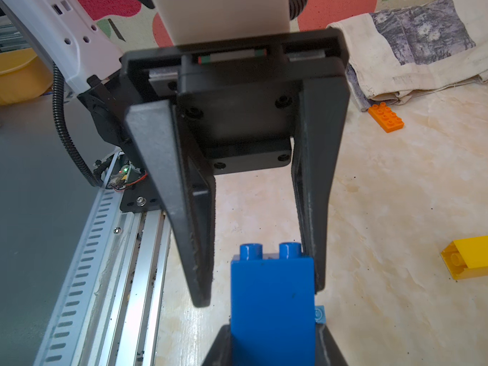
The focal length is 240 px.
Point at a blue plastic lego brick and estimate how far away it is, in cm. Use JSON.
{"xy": [272, 285], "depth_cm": 9.2}
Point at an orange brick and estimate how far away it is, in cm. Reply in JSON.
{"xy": [381, 112], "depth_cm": 43.2}
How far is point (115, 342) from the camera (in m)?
0.268
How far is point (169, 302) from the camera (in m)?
0.288
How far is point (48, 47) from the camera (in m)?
0.243
